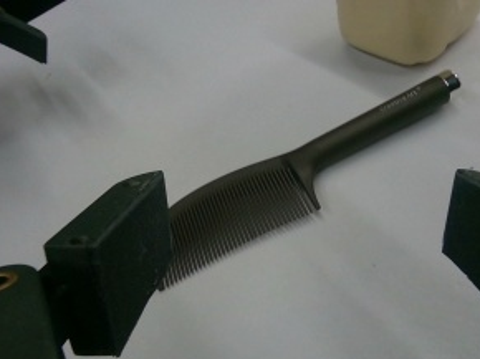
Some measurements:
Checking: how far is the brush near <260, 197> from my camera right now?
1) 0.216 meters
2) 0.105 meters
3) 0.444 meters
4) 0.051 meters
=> 1)
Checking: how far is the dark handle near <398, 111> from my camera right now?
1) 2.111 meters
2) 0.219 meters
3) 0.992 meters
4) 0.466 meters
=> 2)
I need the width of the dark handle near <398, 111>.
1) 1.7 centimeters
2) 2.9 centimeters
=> 1)
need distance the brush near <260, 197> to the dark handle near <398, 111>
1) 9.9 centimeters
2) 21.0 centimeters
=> 1)
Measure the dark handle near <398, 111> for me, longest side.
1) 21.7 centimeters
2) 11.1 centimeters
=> 2)
